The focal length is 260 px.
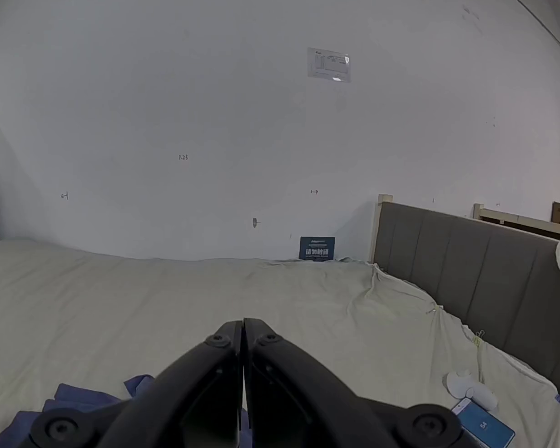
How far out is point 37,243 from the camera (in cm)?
93.7

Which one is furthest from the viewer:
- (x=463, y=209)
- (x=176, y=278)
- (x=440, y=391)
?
(x=463, y=209)

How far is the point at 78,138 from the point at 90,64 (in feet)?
1.30

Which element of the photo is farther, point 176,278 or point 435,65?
point 435,65

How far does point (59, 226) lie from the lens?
1007 mm

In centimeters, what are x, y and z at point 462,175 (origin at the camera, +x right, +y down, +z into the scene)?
(115.3, -28.1, 135.5)

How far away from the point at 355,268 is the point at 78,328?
1.01 metres

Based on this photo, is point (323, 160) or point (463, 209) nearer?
point (323, 160)

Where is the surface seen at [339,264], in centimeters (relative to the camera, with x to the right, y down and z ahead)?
(26.9, 18.2, 113.0)

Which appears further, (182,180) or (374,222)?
(374,222)

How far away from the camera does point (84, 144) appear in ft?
3.17

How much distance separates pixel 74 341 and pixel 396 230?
1.15 metres

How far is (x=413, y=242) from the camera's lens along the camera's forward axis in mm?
900

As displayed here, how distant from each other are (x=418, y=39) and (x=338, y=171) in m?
1.01

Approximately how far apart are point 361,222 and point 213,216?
730mm

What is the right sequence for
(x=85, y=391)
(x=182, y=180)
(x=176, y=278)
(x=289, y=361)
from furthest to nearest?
(x=182, y=180), (x=176, y=278), (x=85, y=391), (x=289, y=361)

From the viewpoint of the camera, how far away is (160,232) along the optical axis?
1.11 meters

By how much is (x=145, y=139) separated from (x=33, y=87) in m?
0.83

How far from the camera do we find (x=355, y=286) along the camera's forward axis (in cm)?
90.3

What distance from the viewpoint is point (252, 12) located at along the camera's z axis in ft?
3.24

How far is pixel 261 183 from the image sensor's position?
1.16m

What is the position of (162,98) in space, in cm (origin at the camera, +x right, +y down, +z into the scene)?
(-52.8, -57.7, 100.3)

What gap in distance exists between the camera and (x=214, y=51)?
1.00 meters
